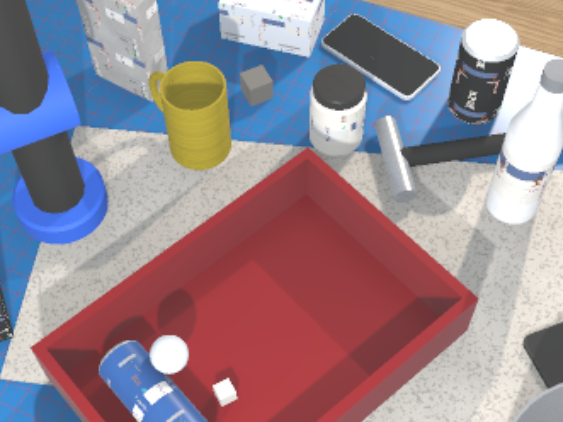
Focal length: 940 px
* **the box at (121, 28) distance from viewpoint:** 1118 millimeters
* **the hammer at (482, 147) distance to camera:** 1136 millimeters
* **nearer to lens (the spot at (262, 353) / the spot at (358, 38)):** the spot at (262, 353)
* **distance from camera to the spot at (7, 307):** 1051 millimeters
